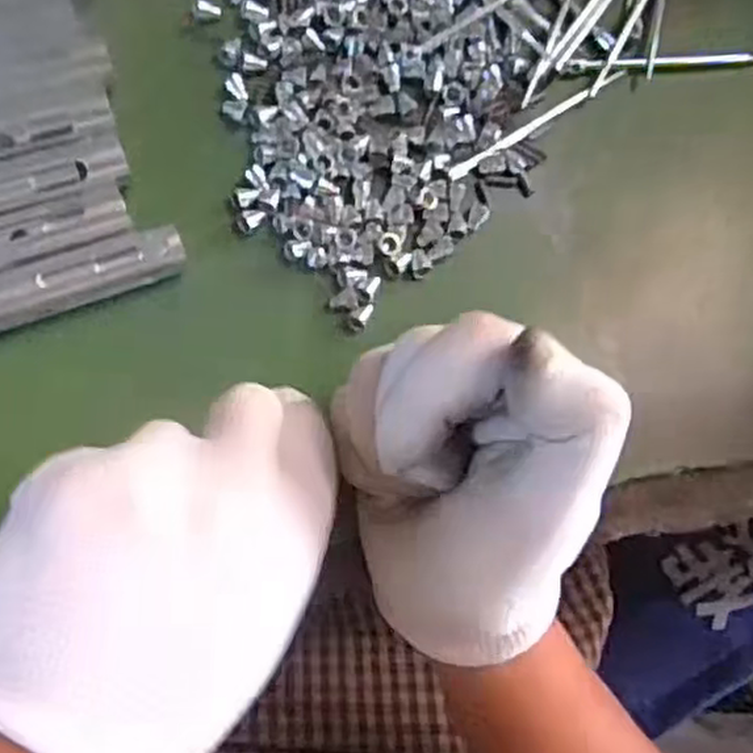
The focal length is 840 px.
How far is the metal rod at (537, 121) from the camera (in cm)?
32.3
